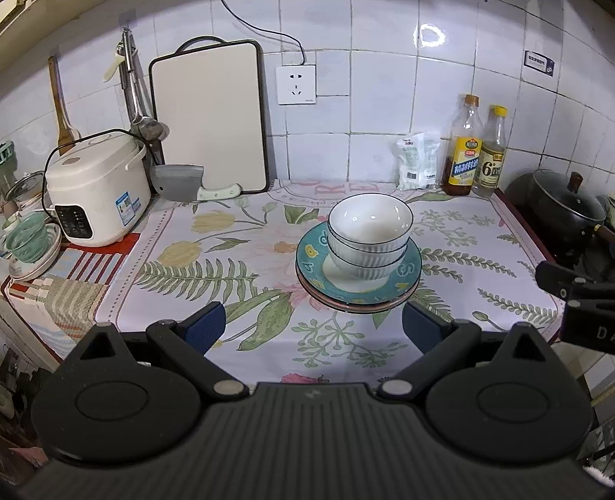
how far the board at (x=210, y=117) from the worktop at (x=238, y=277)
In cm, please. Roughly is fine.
38 cm
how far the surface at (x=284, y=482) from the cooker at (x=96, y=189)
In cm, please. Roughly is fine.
62 cm
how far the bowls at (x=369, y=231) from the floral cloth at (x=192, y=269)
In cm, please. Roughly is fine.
32 cm
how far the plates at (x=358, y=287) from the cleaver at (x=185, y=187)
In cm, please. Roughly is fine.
50 cm
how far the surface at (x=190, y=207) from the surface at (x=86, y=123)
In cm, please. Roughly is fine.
46 cm
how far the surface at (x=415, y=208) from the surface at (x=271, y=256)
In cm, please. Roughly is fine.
34 cm
